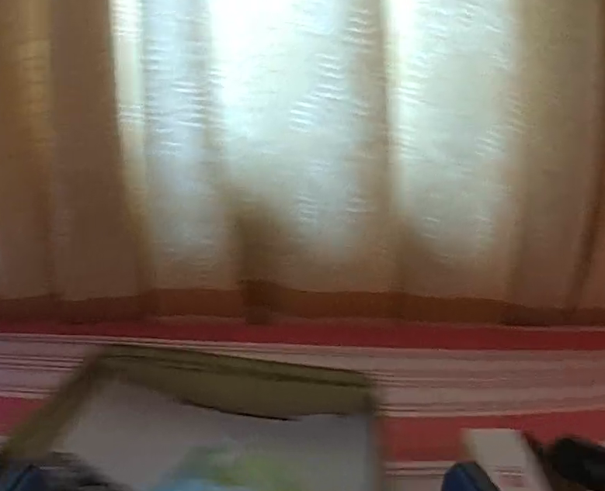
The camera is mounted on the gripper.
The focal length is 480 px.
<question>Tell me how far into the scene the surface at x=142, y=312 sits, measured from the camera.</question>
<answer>About 463 mm.</answer>
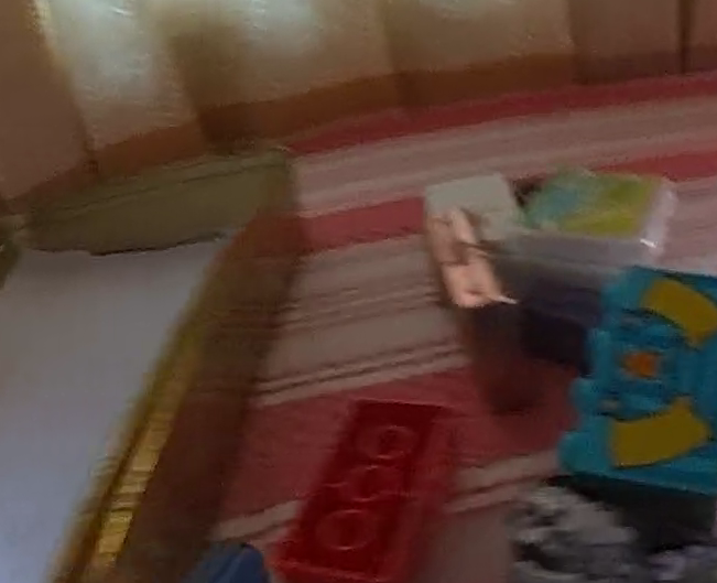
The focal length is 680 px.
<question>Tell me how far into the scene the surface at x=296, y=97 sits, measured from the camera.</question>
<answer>About 527 mm.</answer>
